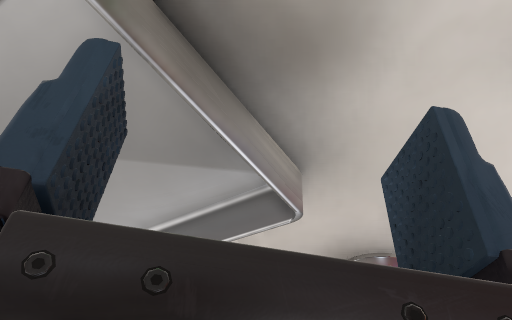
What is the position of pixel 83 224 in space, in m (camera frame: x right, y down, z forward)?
(-0.029, 0.011, 0.065)

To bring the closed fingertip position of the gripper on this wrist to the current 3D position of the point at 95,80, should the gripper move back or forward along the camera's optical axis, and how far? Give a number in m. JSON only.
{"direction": "back", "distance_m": 0.032}

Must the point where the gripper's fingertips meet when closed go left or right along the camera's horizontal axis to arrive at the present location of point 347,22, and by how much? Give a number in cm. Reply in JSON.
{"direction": "right", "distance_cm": 3.1}

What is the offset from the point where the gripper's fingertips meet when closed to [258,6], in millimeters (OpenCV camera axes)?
(-4, -45, 19)

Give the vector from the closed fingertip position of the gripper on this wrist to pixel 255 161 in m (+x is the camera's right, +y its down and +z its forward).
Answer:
(-0.005, 0.014, 0.042)

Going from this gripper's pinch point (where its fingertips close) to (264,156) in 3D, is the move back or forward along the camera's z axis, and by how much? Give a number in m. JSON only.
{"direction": "forward", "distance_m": 0.052}

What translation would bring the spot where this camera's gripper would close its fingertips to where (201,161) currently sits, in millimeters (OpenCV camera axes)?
(-34, 14, 81)

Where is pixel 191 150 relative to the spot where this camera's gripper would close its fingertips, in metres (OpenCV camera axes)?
(-0.038, 0.008, 0.075)

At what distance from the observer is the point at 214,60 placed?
6.63 inches

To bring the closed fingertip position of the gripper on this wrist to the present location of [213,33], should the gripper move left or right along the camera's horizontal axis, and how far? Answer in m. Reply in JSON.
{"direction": "left", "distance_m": 0.022}

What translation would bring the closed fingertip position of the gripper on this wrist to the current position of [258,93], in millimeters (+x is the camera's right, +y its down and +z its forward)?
(-3, -17, 50)

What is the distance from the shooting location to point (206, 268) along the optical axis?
6.4 centimetres

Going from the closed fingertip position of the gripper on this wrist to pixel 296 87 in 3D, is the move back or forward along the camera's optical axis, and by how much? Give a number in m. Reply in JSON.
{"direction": "forward", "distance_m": 0.046}

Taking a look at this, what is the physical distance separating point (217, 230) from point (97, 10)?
142mm

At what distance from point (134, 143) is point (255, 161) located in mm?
71

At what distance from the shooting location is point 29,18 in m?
0.154

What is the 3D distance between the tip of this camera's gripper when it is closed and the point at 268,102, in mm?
55

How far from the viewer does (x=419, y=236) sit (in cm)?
11.6

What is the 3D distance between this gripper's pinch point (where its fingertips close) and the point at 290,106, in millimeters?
57

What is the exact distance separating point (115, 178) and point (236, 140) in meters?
0.099
